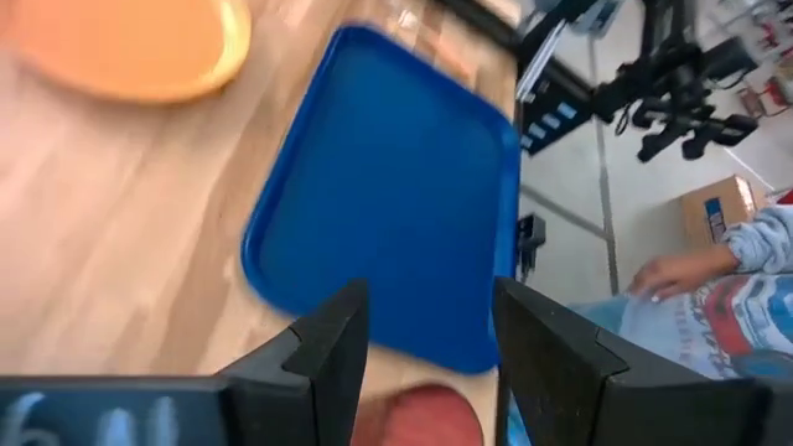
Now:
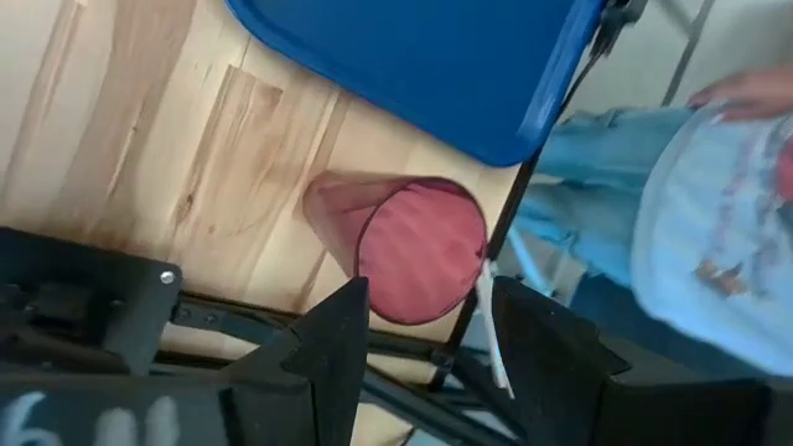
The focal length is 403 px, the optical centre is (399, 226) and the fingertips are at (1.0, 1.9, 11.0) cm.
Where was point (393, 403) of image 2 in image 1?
out of view
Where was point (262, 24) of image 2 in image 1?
[271, 289]
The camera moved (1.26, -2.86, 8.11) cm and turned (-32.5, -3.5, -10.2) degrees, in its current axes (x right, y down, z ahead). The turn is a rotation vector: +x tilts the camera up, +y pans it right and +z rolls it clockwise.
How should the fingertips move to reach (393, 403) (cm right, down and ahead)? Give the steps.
Match in image 1: out of view, so can't triangulate
Depth ≈ 31.8 cm
Right of the camera = (x - centre x) · depth / focal length = (393 - 399) · 31.8 / 403 = -0.5 cm
Down from the camera = (y - centre y) · depth / focal length = (403 - 226) · 31.8 / 403 = 14.0 cm
Offset = (right, down, depth) - fingertips = (-0.5, 14.0, 31.8) - (1.0, 1.9, 11.0) = (-1.5, 12.1, 20.8) cm
Between the fingers? no
